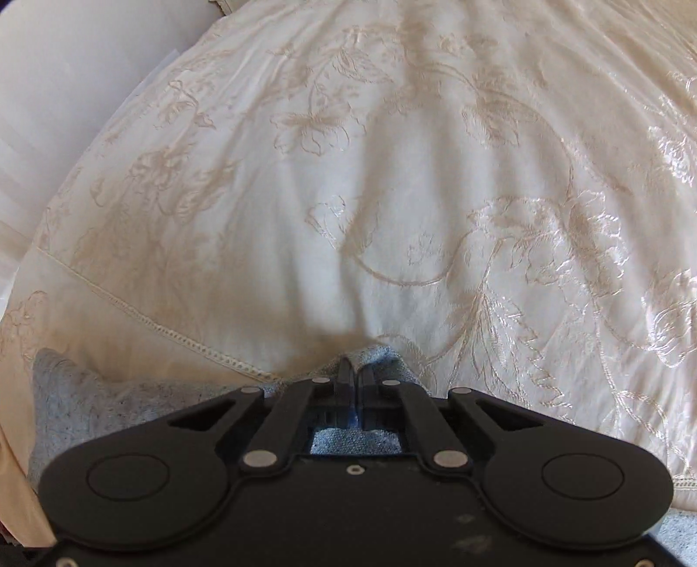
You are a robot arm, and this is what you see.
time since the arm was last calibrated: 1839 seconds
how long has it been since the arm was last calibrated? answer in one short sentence it's been 1839 seconds since the arm was last calibrated.
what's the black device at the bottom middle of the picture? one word gripper
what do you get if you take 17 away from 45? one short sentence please taking 17 away from 45 leaves 28.
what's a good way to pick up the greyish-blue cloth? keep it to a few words pinch a fold, lift slowly
Judging from the image, how far is point (522, 158) from the cream floral-embroidered bedspread at (392, 183)? Answer in inches. No need to be exact. Spell it out. Three inches.
Estimate depth: point (598, 231). Answer in inches. No need to be exact. Spell it out. Six inches.
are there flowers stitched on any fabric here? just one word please yes
What distance is the cream floral-embroidered bedspread at (392, 183) from the camera at? Answer in inches. No need to be exact. Spell it out. Seven inches.
